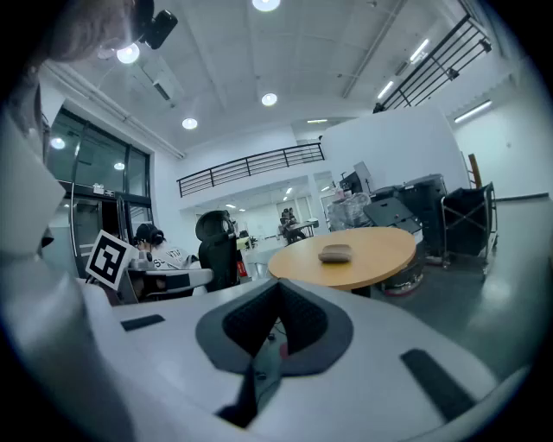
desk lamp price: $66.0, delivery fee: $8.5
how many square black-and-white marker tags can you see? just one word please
one
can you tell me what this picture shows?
it's a wide fisheye view of a bright, high-ceilinged indoor workspace with a round table, chairs, a person at a desk on the left and a railing up above.
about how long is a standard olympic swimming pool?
an olympic swimming pool is 50 metres long.
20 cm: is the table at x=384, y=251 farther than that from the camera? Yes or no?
Yes
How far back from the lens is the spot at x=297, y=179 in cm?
502 cm
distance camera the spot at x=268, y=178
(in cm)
475 cm
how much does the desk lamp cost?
it costs $66.0
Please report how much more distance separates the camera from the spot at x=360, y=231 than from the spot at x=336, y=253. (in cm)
44 cm
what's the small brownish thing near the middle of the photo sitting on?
it's sitting on the round wooden-looking table.
